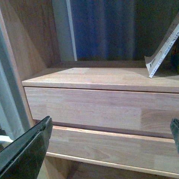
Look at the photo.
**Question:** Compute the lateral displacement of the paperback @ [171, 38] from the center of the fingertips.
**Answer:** right 19.1 centimeters

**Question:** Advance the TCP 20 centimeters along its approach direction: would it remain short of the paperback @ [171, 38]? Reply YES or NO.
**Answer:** YES

